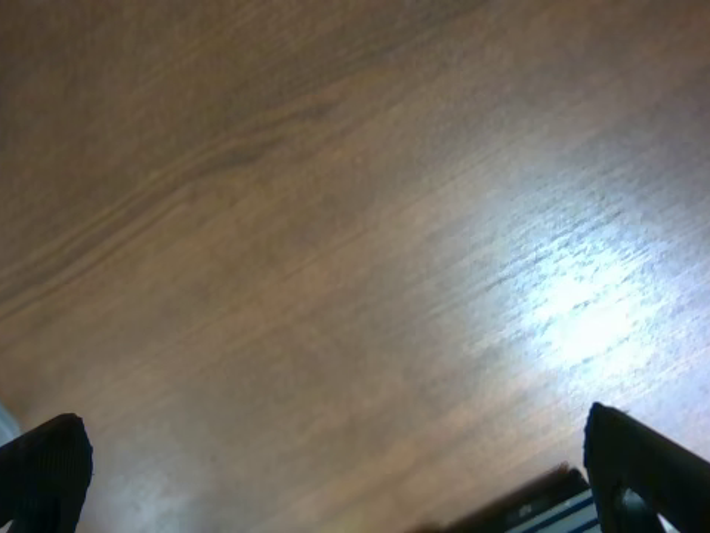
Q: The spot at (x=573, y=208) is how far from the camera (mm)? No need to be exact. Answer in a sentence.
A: I'd estimate 317 mm.
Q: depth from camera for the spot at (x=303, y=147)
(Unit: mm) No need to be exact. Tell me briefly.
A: Looks like 288 mm.
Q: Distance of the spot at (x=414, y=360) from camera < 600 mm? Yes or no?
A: Yes.
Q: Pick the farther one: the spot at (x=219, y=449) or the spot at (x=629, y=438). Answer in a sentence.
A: The spot at (x=219, y=449) lies farther out.
